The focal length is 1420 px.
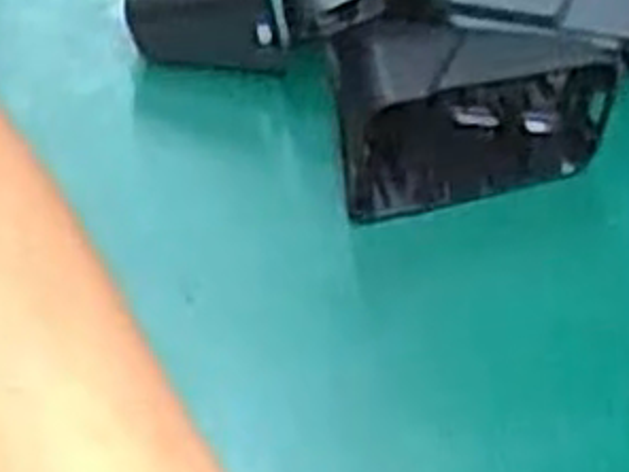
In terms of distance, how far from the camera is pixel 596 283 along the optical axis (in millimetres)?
379

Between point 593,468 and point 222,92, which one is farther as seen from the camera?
point 222,92

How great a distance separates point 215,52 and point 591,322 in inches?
4.85

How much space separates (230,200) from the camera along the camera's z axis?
381 millimetres

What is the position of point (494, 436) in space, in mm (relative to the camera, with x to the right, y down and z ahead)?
(45, 50, 359)

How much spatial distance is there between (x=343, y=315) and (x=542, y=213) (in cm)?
6.3

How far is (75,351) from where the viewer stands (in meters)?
0.289

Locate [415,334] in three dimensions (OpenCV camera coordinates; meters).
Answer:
(0.026, 0.025, 0.368)

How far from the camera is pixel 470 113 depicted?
392 mm

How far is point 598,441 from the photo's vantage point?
36.0 centimetres

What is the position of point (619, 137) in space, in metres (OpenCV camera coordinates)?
(0.083, -0.027, 0.396)

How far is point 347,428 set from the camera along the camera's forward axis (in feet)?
1.170

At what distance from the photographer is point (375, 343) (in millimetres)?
366

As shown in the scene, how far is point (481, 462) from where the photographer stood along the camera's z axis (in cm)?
35.7

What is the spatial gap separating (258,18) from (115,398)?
133 mm

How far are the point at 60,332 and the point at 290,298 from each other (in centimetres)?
9.1

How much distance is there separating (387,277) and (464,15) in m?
0.070

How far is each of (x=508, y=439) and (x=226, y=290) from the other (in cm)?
8.1

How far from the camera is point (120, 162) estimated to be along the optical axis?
0.384 m
